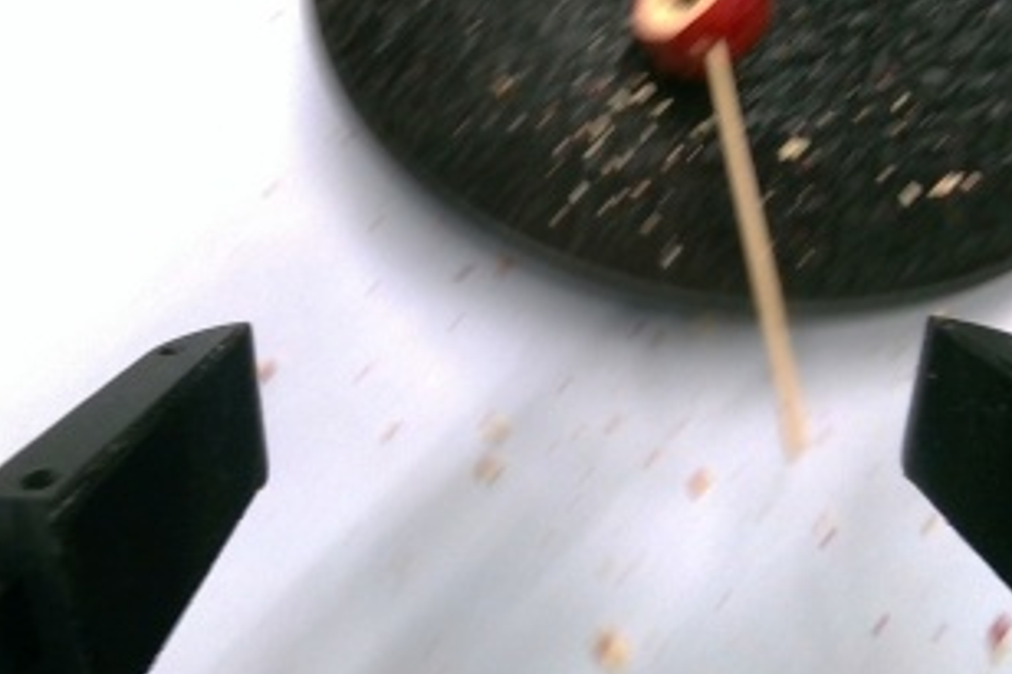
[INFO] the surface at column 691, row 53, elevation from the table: 0.020 metres
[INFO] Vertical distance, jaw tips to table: 0.042 metres
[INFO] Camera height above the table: 0.150 metres
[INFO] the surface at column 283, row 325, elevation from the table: 0.000 metres
